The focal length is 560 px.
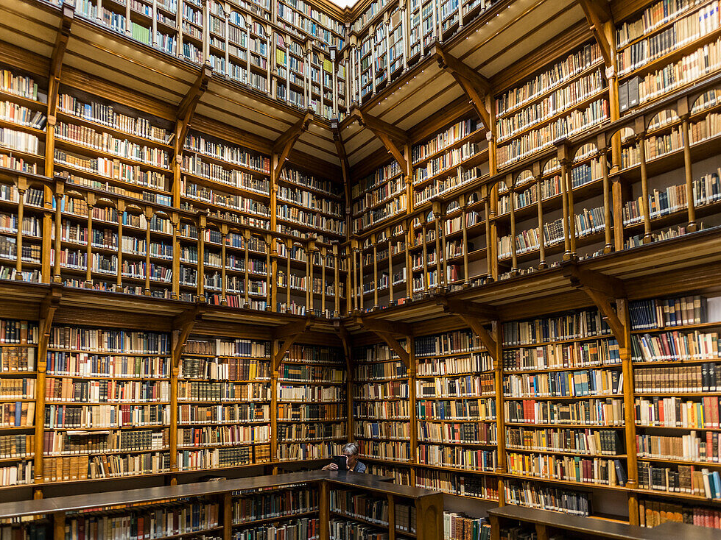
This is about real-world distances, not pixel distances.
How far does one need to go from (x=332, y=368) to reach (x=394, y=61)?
14.4 ft

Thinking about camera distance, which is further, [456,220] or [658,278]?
[456,220]

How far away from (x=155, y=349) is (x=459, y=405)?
3577 millimetres

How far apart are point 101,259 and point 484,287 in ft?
13.5

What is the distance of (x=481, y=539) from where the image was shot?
18.8 ft

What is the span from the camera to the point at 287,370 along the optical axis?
7.54 m

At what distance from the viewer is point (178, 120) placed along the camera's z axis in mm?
7190

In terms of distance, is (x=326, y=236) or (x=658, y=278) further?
(x=326, y=236)

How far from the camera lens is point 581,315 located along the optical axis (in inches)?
213

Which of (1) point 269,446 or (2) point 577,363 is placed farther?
(1) point 269,446

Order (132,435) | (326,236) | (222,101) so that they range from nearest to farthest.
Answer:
(132,435), (222,101), (326,236)

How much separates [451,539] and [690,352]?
3184 millimetres

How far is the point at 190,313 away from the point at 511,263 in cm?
364

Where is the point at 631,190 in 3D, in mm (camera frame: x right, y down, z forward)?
(2538, -749, 5265)

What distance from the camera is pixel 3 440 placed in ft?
17.1

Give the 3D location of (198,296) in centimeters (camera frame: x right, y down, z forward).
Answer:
(-177, 29, 610)

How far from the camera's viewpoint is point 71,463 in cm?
561

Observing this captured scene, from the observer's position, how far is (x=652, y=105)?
4.11 m

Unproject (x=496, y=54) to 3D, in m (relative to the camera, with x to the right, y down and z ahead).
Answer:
(1.55, -2.47, 6.41)

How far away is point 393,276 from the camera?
8.03m

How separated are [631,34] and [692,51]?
2.06 feet

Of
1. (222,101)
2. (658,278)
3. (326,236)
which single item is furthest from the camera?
(326,236)

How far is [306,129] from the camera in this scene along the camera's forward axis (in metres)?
7.68
